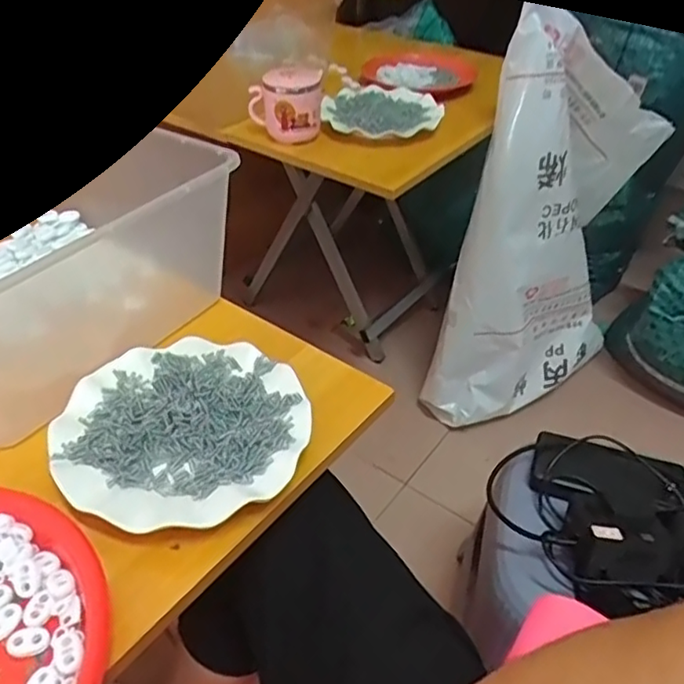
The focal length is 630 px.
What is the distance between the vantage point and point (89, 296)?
1.929 ft

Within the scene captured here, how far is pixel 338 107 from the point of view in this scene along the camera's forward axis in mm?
899

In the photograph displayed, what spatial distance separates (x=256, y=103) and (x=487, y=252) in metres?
0.386

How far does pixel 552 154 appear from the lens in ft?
2.754

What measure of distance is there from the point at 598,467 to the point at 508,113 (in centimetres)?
47.5

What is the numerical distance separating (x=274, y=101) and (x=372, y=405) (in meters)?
0.481

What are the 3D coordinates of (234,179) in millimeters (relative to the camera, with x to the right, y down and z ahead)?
(-192, -291, 1126)

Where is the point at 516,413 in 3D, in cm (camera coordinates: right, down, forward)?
(30.4, 12.5, 109.5)

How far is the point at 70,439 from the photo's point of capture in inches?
17.67

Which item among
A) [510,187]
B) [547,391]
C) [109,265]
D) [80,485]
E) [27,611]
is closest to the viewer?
[27,611]

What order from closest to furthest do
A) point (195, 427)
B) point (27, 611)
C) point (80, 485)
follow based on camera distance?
point (27, 611)
point (80, 485)
point (195, 427)

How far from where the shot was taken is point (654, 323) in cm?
103.9

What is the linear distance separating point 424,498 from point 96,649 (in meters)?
0.724

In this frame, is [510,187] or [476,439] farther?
[476,439]

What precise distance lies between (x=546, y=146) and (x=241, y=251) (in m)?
0.639

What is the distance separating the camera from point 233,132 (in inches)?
34.53

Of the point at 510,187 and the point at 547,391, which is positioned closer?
the point at 510,187

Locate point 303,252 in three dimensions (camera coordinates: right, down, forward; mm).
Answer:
(-71, -167, 1177)

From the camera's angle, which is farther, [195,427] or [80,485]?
[195,427]

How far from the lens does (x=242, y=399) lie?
0.491m

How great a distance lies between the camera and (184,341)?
53.0cm

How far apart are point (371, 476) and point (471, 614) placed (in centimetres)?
41.2

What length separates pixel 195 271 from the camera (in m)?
0.584
